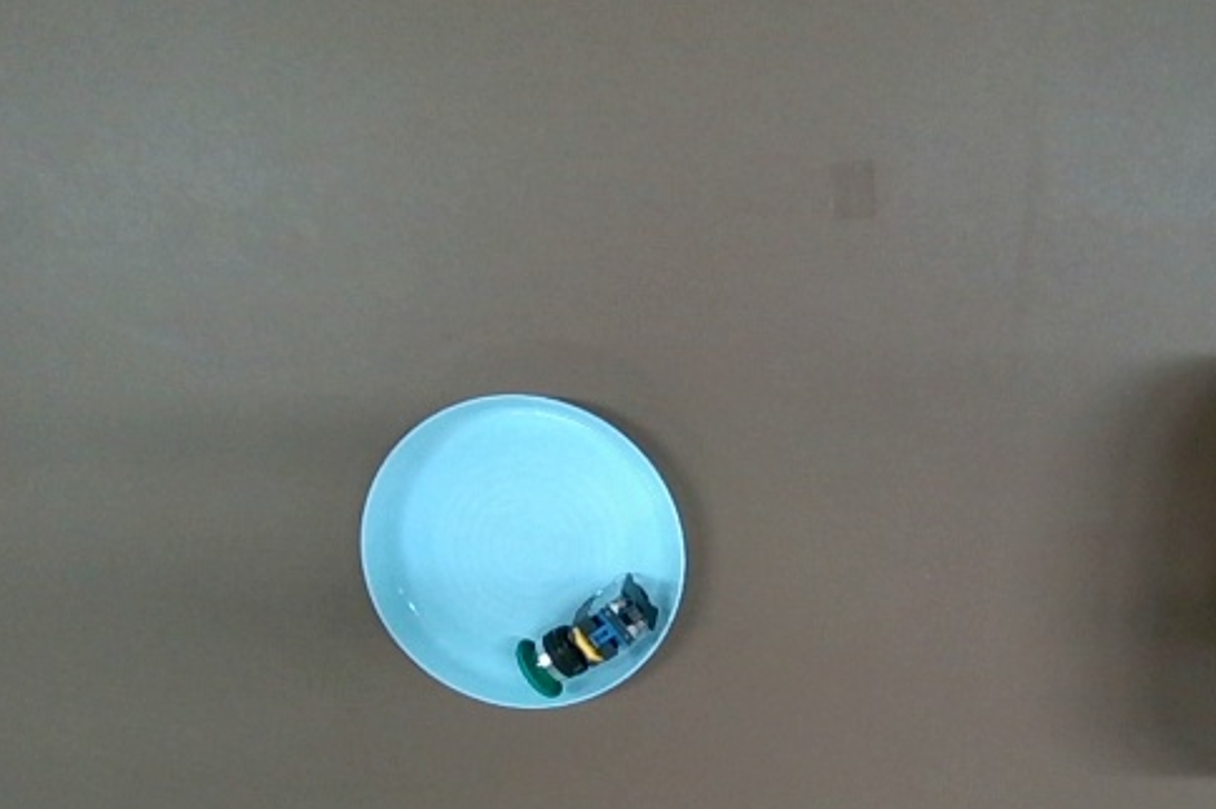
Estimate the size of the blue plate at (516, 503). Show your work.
True size ≈ 18.5 cm
Opposite edges: (363, 551), (684, 551)
Size in the image = 684 - 363 = 321 px
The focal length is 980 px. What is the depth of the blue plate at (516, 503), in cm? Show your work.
Distance = focal length * true size / size in the image = 980 * 18.5 / 321 = 56.5 cm
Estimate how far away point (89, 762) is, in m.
0.608
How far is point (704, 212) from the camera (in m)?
0.524
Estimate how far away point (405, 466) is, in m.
0.550
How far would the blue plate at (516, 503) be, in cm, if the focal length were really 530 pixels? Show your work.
Distance = focal length * true size / size in the image = 530 * 18.5 / 321 = 30.5 cm
